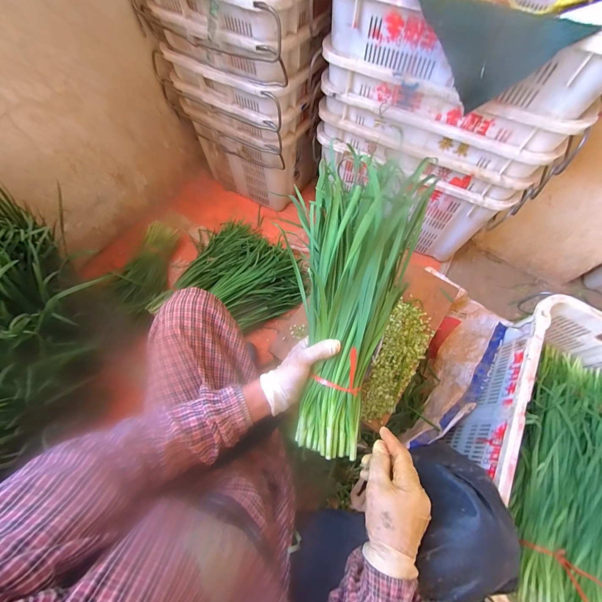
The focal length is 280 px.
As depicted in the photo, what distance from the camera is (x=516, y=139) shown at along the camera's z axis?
688mm

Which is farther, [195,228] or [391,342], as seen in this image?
[195,228]

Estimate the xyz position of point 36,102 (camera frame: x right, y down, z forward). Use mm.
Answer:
(-658, -495, 692)

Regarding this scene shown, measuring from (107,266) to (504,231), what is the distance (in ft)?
5.173

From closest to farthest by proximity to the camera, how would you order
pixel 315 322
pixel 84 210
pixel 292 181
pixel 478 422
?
1. pixel 315 322
2. pixel 478 422
3. pixel 84 210
4. pixel 292 181

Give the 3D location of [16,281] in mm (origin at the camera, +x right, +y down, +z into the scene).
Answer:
(-639, -44, 623)

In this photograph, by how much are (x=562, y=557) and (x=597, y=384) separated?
1.590 ft

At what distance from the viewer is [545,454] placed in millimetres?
614

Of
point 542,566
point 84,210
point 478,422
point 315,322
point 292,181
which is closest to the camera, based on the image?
point 315,322

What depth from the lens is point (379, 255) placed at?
1.347 feet

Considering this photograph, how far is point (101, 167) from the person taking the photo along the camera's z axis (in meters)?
0.899

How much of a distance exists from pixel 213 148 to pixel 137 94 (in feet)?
0.876

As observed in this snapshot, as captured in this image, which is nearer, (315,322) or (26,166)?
(315,322)

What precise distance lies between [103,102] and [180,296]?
74.9 cm

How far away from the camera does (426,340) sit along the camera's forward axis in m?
0.702

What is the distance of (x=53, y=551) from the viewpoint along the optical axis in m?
0.207

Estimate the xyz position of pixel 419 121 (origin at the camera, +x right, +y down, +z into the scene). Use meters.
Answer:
(0.316, -0.481, 0.743)

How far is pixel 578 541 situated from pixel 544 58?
94.6 centimetres

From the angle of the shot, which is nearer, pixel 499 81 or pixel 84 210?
pixel 499 81

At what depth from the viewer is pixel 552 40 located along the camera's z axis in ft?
1.673

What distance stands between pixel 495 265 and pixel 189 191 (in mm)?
1369

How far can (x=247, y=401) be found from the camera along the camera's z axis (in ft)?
1.332

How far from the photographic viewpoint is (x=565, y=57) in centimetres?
53.9
